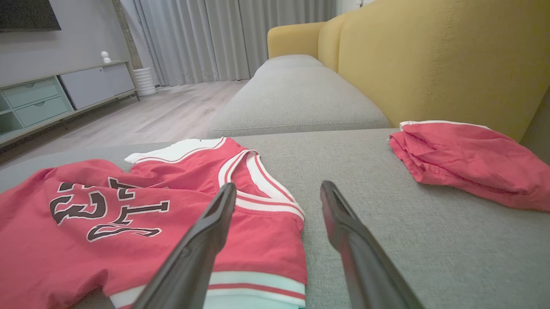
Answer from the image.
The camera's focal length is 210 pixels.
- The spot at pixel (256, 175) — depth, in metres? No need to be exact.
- about 0.28 m
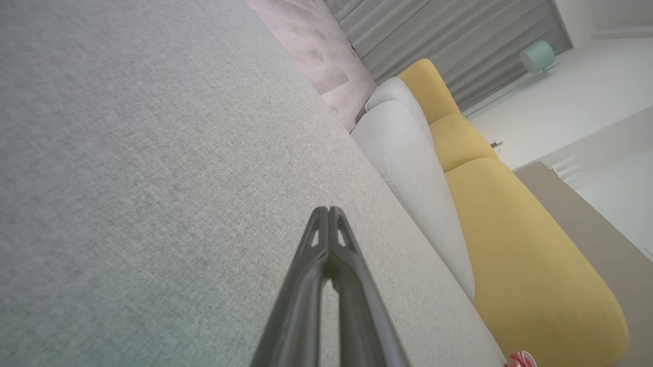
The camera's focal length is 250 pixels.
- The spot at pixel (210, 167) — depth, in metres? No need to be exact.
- about 0.16 m
